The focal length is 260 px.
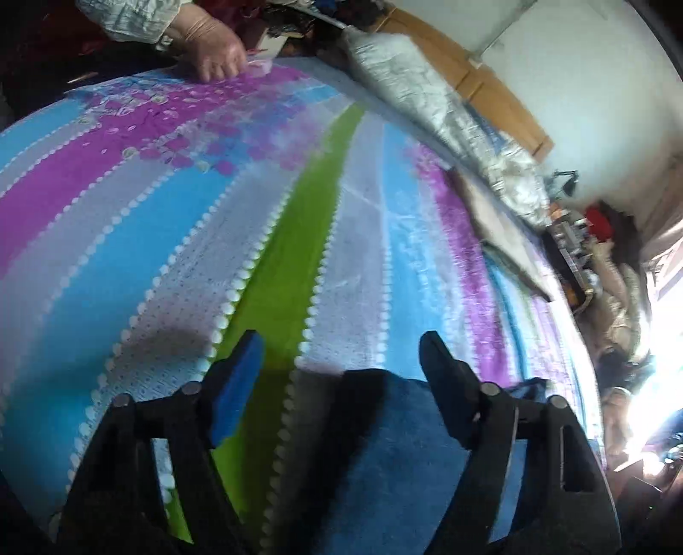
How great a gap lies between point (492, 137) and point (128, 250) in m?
1.337

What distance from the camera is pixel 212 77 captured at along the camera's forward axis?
316mm

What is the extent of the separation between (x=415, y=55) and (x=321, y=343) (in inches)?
51.44

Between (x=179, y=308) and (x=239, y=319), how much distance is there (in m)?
0.037

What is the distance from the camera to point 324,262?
8.35 inches

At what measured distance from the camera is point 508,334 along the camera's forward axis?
32.1cm

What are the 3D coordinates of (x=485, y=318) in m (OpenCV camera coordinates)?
(0.194, 0.059, 0.307)

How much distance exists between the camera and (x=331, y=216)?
255 millimetres

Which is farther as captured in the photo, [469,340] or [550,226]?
[550,226]

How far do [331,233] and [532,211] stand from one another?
4.232 ft

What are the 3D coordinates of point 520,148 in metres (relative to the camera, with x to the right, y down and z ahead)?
(1.044, -0.723, 1.130)

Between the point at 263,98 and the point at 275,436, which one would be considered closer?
the point at 275,436

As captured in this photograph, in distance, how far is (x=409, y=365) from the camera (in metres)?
0.196

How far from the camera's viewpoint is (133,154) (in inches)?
6.51

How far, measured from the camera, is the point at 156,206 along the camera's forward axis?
0.155m

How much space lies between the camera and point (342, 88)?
0.702 m

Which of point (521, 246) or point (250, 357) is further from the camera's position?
point (521, 246)

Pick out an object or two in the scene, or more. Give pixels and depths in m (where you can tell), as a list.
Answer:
- wooden headboard (491, 81): 1.038 m
- sheet (171, 222): 0.156 m
- pants (406, 448)
- silver quilt (427, 98): 0.856 m
